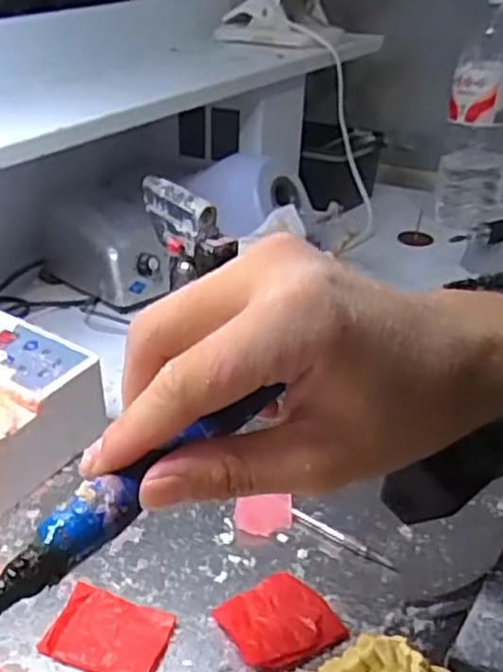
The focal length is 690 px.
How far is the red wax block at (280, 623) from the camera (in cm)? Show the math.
Endpoints: (240, 657), (324, 600)
True size ≈ 4.8 cm
Apparent size = √((324 − 240)² + (657 − 600)²) = 102 px
Distance = focal length × true size / apparent size = 690 × 4.8 / 102 = 32.5 cm
